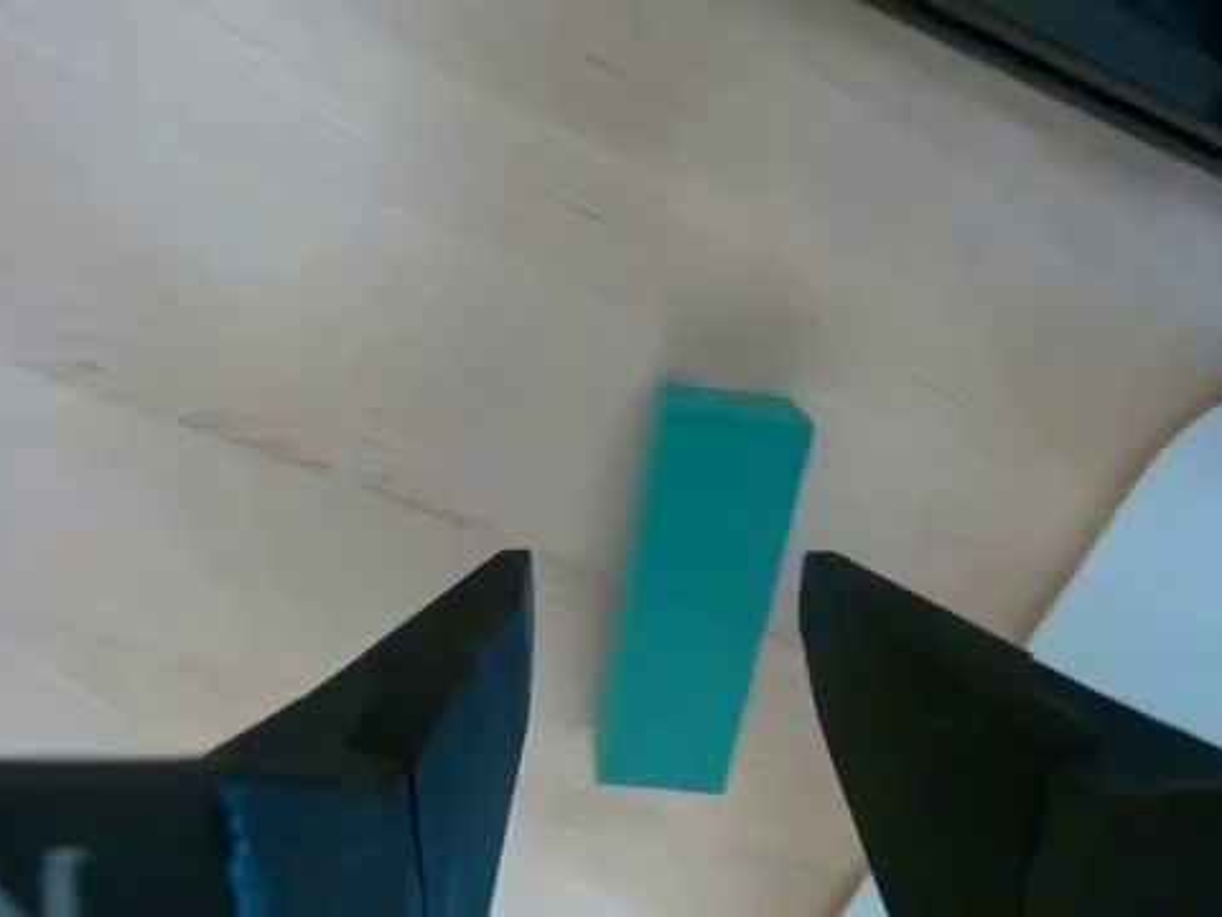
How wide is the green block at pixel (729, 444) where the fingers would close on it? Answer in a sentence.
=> A gripper closing on the green block at pixel (729, 444) needs an opening of about 2.6 centimeters.
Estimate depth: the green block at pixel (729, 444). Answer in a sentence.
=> The green block at pixel (729, 444) appears at a camera distance of 13.7 centimeters.
